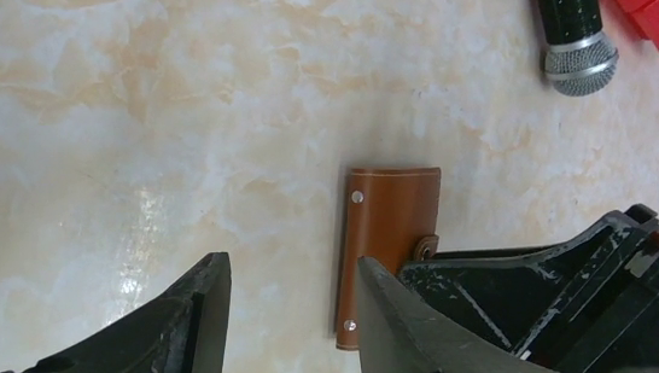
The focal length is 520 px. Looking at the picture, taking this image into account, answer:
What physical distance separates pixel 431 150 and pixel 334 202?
0.300ft

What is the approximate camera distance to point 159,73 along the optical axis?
0.733 ft

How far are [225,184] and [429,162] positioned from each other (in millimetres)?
156

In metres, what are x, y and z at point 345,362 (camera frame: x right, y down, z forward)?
(0.009, 0.108, 0.316)

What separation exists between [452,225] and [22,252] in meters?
0.277

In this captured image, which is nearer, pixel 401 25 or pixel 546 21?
pixel 401 25

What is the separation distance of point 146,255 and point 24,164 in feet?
0.208

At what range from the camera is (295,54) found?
0.272m

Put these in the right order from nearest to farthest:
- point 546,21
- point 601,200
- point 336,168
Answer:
point 336,168
point 546,21
point 601,200

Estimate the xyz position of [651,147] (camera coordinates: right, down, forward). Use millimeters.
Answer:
(367, -44, 626)

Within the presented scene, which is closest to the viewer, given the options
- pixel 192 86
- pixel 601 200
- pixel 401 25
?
pixel 192 86

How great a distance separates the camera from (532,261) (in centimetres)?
25.3

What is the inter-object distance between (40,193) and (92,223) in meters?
0.024

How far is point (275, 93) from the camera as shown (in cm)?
26.6

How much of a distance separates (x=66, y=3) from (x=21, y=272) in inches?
4.17

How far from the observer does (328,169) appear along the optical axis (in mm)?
294

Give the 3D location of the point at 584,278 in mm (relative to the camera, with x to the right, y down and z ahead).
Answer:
(113, 41, 240)

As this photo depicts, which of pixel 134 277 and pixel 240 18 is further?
pixel 240 18

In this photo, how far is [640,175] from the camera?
611 mm

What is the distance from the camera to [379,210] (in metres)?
0.297

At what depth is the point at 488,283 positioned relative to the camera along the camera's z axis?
0.879 feet

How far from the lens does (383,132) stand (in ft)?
1.055

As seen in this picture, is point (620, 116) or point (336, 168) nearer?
point (336, 168)
